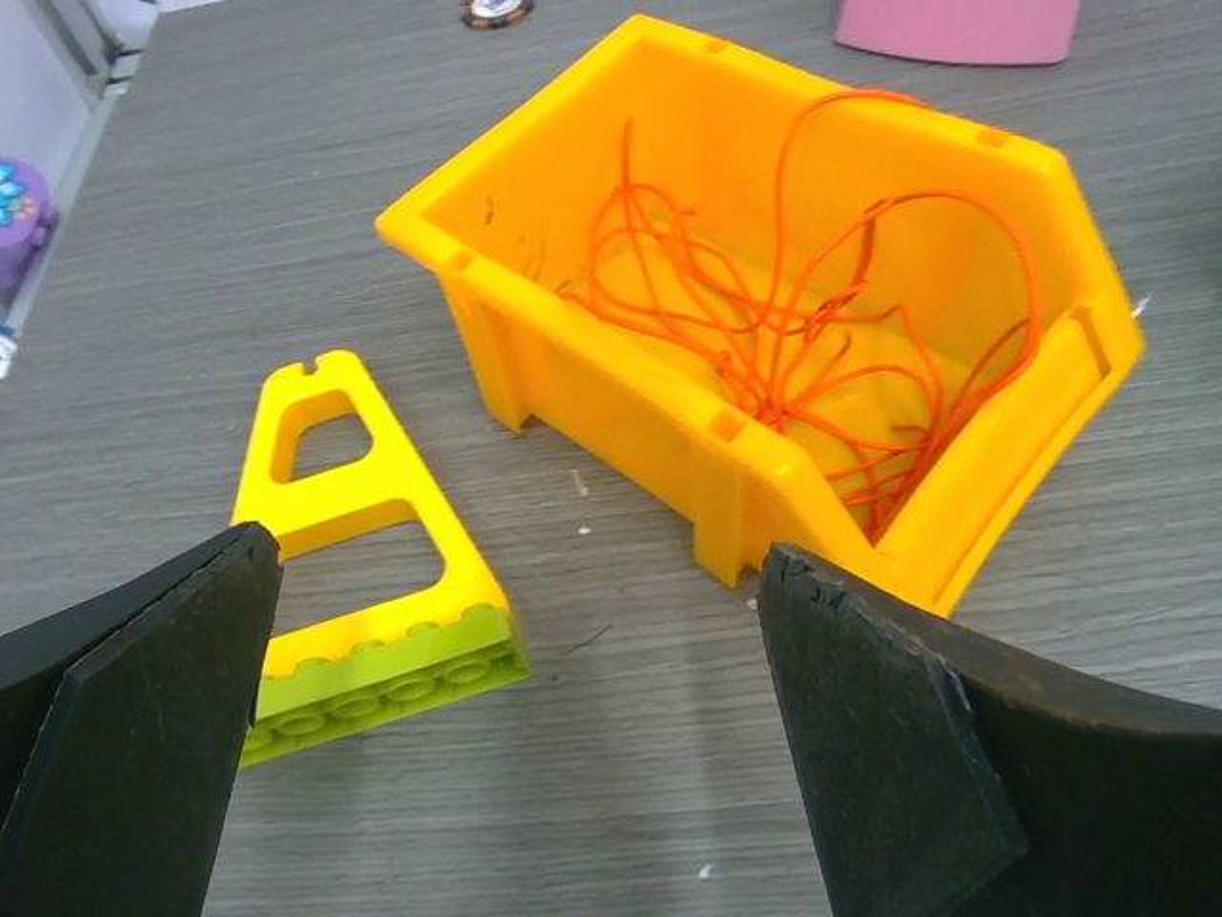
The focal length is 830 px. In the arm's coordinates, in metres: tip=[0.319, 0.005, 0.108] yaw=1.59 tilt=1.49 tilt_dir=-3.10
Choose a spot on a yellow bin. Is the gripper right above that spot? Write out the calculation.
Yellow bin: at (491, 220)
Going straight down, the gripper lands at: (588, 727)
Error right in the picture ≈ -0.017 m
Error up in the picture ≈ 0.139 m
Picture right, in the arm's axes = (cos(yaw), sin(yaw)) = (cos(1.59), sin(1.59)) = (-0.019, 1.000)
Picture up, in the arm's axes = (-sin(yaw), cos(yaw)) = (-1.000, -0.019)
Move = error right * picture right + error up * picture up = -0.017 * (-0.019, 1.000) + 0.139 * (-1.000, -0.019) = (-0.139, -0.020) m
Target = tip + move = (0.319, 0.005) + (-0.139, -0.020) = (0.180, -0.015) m
Length of the move = sqrt((-0.139)^2 + (-0.020)^2) = 0.140 m
Lined up (within 0.02 m)? 0.140 >= 0.02, so no
